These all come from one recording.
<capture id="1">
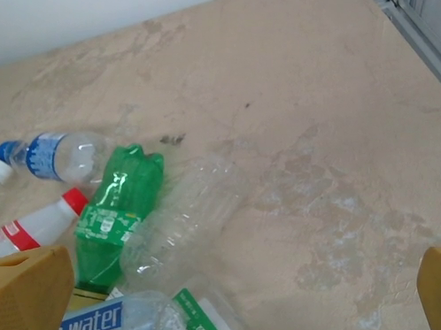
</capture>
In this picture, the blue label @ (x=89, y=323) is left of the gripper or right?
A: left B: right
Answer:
A
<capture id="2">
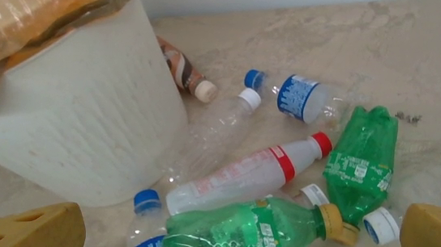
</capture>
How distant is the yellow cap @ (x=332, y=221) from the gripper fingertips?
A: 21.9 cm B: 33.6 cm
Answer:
A
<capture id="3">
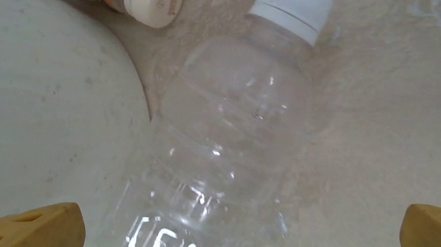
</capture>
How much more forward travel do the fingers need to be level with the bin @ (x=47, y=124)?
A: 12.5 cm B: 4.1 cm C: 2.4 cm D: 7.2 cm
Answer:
B
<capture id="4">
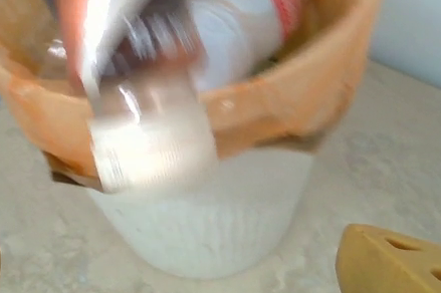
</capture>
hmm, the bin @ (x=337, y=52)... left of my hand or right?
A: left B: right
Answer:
B
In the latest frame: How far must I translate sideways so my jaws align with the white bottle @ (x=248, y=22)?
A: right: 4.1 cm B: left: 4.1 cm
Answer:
A
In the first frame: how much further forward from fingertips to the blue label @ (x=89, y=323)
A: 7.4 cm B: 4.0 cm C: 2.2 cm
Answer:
A
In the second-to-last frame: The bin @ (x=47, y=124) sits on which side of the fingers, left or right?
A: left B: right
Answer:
A
